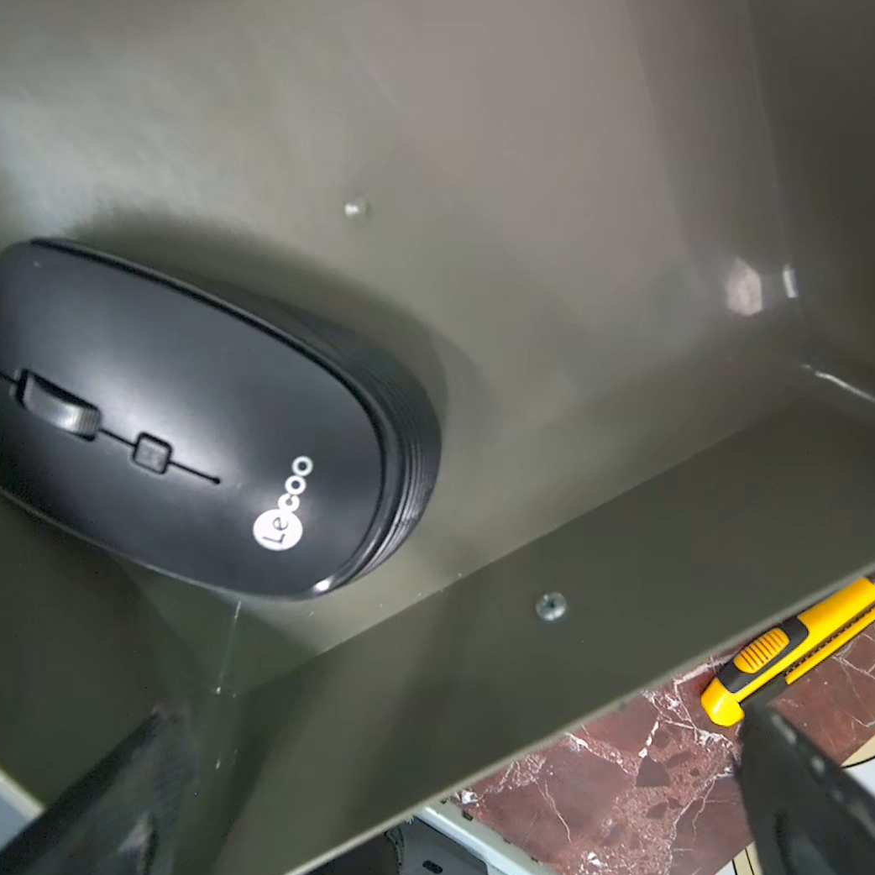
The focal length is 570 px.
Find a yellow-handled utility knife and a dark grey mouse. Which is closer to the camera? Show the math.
Yellow-handled utility knife: pixel (804, 641), depth: about 35.6 cm
Dark grey mouse: pixel (187, 420), depth: about 10.7 cm
Comparison: 10.7 < 35.6
Closer to the camera: dark grey mouse
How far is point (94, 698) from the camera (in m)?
0.121
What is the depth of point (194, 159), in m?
0.116
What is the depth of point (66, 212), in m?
0.115
